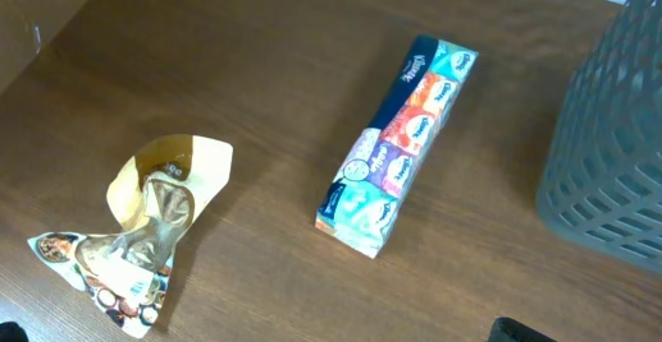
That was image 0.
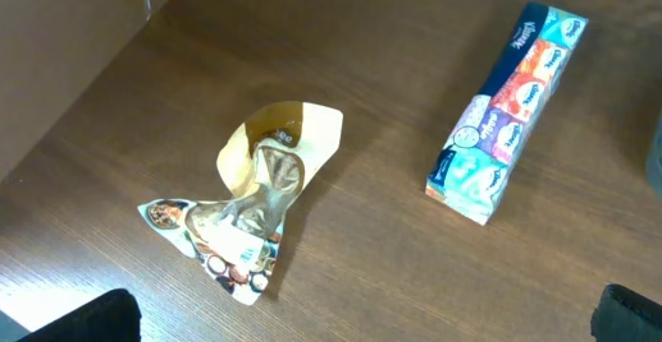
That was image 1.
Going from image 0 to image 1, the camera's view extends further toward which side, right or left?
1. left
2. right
1.
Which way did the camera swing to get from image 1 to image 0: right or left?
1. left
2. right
2.
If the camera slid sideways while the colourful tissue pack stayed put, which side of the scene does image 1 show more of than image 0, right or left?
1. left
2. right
1.
